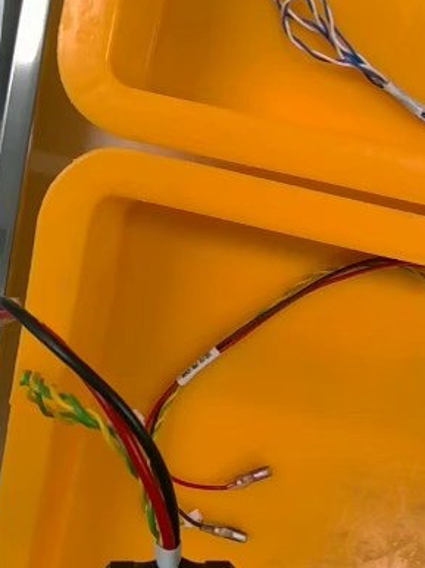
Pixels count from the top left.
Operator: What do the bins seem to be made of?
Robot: Molded plastic
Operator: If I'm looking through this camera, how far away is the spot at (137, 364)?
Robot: 26.1 cm
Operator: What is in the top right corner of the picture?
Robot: It is a bundle of twisted blue and white wires.
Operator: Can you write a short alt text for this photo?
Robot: A close view from above of colored wire bundles in and over two bright bins.
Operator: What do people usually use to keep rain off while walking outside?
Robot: An umbrella or a raincoat
